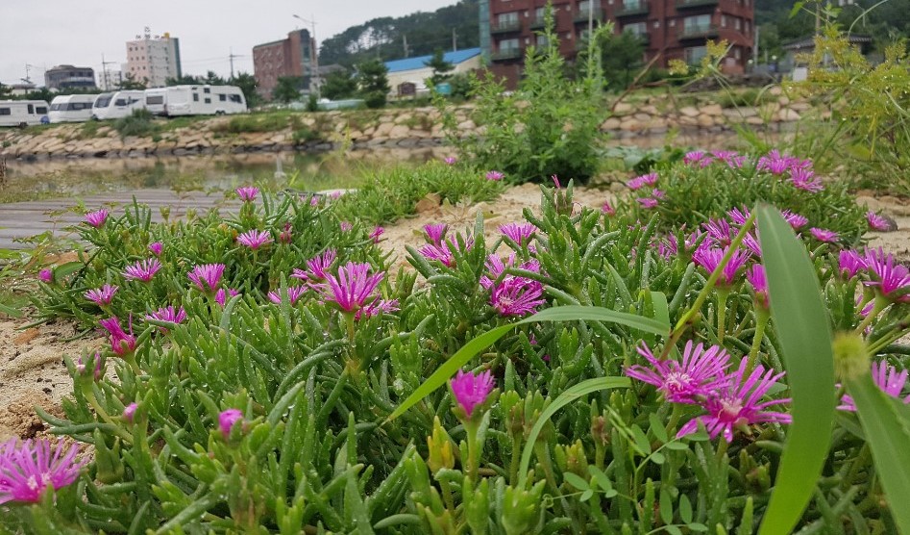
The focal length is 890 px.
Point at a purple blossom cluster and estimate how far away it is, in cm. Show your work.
Location: (712, 389)
Edge pixels: (627, 368), (789, 416)
Span in pixels = sqrt((789 - 627)^2 + (416 - 368)^2) = 169 px
Actual span ≈ 6.3 cm
Depth = focal length * actual span / span in pixels = 890 * 6.3 / 169 = 33.2 cm
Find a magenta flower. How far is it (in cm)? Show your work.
Location: (739, 404)
Edge pixels: (677, 437), (783, 375)
Span in pixels = sqrt((783 - 677)^2 + (437 - 375)^2) = 123 px
Actual span ≈ 4.6 cm
Depth = focal length * actual span / span in pixels = 890 * 4.6 / 123 = 33.3 cm
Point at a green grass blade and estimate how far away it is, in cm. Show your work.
Location: (502, 330)
Edge pixels: (388, 417), (667, 322)
Span in pixels = sqrt((667 - 388)^2 + (417 - 322)^2) = 295 px
Actual span ≈ 11.0 cm
Depth = focal length * actual span / span in pixels = 890 * 11.0 / 295 = 33.2 cm
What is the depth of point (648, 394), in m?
0.338
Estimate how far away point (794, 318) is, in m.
0.325
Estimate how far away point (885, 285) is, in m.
0.338
